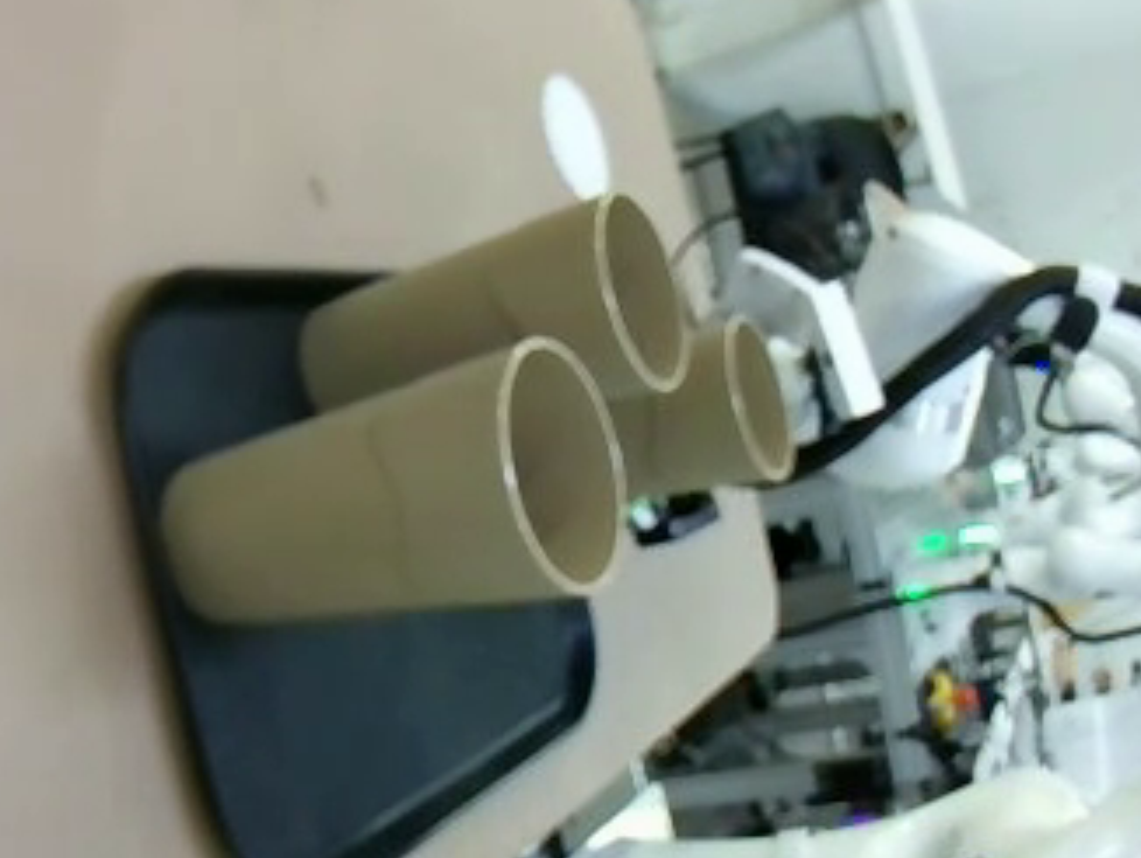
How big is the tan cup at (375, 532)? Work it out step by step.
Actual size ~ 16.8 cm
Edge pixels: (188, 601), (612, 447)
Size in pixels = sqrt((612 - 188)**2 + (601 - 447)**2) = 451 px
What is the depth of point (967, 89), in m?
4.68
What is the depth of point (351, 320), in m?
0.55
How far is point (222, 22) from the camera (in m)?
0.56
